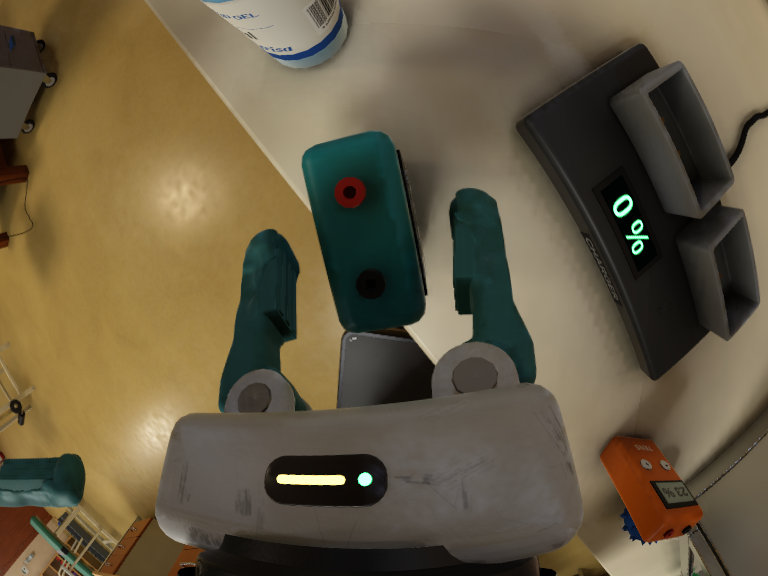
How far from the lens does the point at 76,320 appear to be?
1361 mm

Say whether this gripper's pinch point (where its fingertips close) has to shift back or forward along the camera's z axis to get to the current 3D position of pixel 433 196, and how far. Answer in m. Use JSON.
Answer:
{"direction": "forward", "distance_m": 0.078}

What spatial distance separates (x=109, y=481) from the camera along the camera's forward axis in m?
1.852

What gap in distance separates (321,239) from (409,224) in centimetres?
2.8

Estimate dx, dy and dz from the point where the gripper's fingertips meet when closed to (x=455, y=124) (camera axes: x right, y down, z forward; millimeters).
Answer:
(49, -79, 64)

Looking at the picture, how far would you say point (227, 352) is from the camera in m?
1.282

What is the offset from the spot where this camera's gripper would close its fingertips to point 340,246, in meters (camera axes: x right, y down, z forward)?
(-0.008, 0.007, -0.020)

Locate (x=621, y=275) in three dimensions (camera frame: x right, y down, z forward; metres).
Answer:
(0.150, -0.008, 0.176)

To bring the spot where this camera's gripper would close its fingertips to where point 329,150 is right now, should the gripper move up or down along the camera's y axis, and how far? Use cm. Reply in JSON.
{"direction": "up", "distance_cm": 2.1}

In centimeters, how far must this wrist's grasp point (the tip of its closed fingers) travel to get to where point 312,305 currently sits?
109.4

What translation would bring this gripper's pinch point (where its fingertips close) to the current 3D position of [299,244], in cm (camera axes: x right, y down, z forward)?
(-28.4, -12.9, 100.2)

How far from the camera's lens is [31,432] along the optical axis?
197.8cm

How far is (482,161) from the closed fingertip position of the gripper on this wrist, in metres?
0.111

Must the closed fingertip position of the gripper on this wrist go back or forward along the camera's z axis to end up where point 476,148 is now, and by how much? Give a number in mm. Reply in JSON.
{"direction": "forward", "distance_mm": 67}

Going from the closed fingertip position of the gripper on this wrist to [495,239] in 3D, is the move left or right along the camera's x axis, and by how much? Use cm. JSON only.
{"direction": "right", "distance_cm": 3.8}

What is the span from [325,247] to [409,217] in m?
0.028

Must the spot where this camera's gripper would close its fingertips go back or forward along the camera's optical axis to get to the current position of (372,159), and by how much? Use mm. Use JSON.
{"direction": "back", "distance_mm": 29}

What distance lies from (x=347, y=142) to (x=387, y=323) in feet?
0.189

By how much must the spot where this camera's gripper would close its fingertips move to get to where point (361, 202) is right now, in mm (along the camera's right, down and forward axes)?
(-1, -5, -27)

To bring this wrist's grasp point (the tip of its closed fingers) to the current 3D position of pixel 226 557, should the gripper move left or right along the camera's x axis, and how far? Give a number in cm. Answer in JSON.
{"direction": "left", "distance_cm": 1.7}
